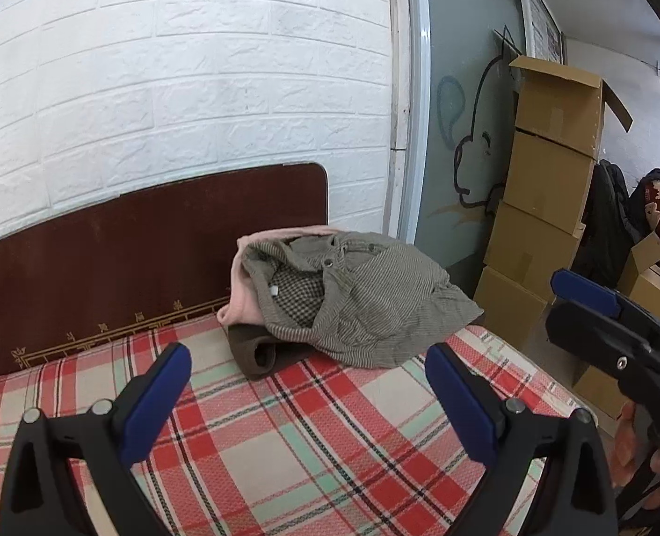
What distance separates the spot at pixel [318, 123] from the camera? A rough figure will do. 51 cm
What distance separates the spot at pixel [365, 416] from the camera? A rough figure will do. 35 cm
What distance separates the spot at pixel [192, 276] from the camera? A rough figure will do. 45 cm
What distance separates the spot at pixel [238, 192] from the camera? A rough figure will do. 45 cm
What distance separates the spot at pixel [322, 389] from the camera? A rough figure will do. 38 cm
What distance separates the spot at pixel [499, 383] from the camera? A rough figure will do. 38 cm
